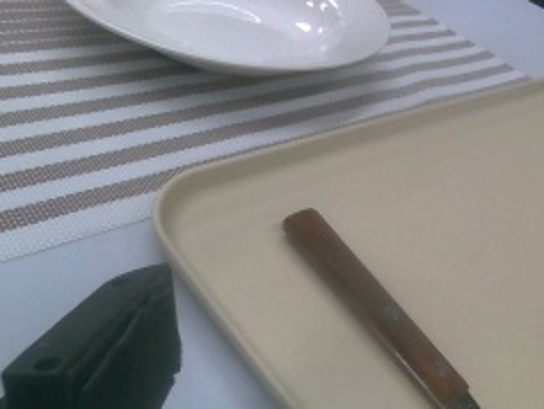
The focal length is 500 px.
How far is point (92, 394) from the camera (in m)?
0.066
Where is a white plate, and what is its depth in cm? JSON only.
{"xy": [236, 28], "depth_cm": 34.1}
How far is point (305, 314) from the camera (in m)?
0.192
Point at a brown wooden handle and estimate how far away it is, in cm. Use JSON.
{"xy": [314, 238], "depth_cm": 20.5}
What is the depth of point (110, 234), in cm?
19.9
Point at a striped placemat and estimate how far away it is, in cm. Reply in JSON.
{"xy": [26, 124], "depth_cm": 23.2}
